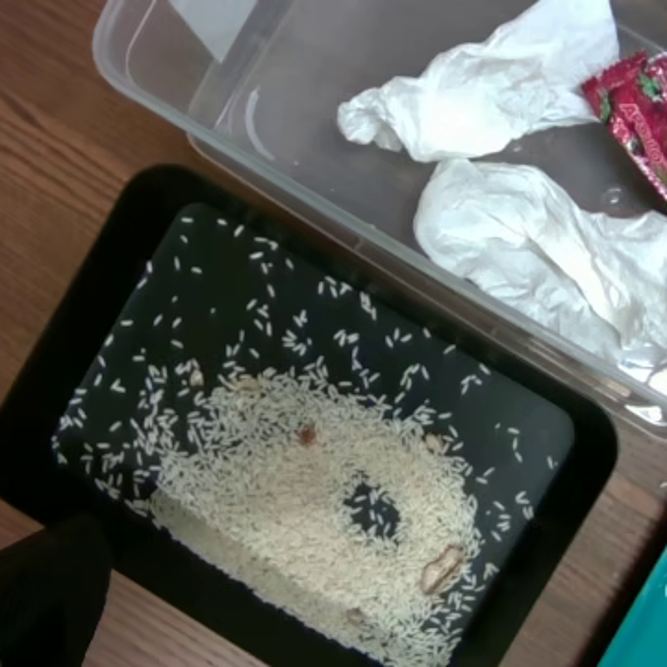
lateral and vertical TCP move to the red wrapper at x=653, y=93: 11.9cm right; 5.0cm up
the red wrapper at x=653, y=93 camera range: 28.1cm
